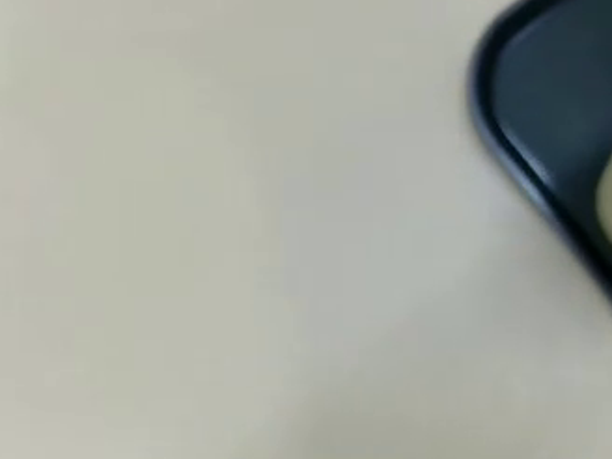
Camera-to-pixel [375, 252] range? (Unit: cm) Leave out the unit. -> 38.1
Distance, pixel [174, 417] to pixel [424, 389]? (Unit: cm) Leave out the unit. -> 15.2
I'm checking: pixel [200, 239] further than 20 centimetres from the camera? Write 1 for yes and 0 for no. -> 1
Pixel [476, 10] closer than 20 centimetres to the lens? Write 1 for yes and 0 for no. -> 0
